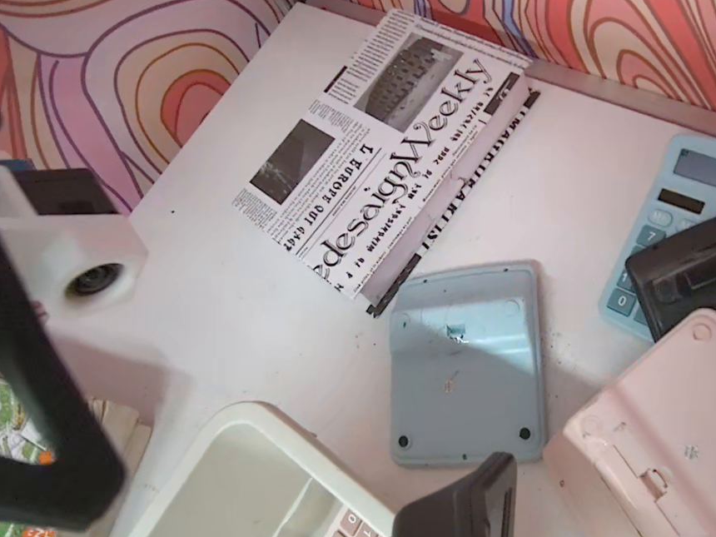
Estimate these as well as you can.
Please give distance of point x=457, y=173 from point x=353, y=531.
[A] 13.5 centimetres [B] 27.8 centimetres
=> [B] 27.8 centimetres
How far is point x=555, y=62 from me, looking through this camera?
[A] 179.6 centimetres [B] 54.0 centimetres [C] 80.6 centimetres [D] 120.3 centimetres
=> [B] 54.0 centimetres
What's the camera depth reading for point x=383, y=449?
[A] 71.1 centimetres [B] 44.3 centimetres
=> [B] 44.3 centimetres
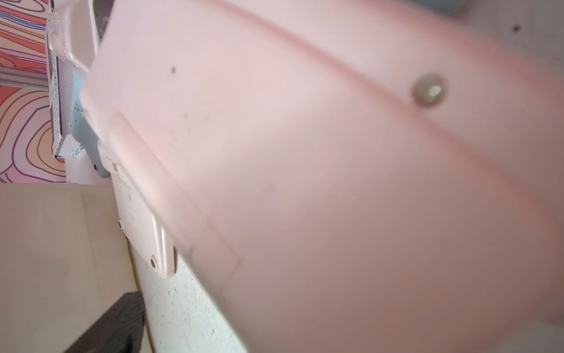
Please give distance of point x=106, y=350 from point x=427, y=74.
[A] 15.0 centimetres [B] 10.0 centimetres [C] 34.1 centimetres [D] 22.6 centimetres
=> [B] 10.0 centimetres
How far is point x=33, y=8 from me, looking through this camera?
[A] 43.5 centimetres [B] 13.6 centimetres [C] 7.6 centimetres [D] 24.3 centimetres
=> [A] 43.5 centimetres
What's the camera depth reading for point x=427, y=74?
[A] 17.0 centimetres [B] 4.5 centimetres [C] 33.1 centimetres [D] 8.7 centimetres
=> [B] 4.5 centimetres
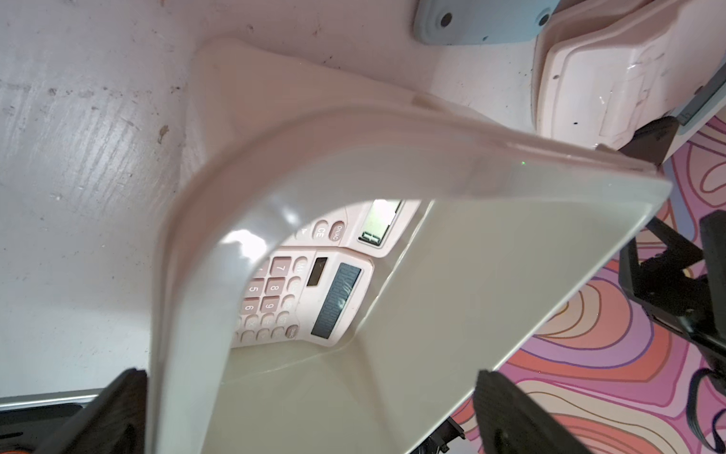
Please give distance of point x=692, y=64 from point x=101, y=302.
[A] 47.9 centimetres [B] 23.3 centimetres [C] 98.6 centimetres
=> [A] 47.9 centimetres
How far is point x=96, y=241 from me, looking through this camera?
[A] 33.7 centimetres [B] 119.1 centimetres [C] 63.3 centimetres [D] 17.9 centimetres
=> [D] 17.9 centimetres
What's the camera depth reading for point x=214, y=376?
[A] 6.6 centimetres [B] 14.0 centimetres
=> [A] 6.6 centimetres
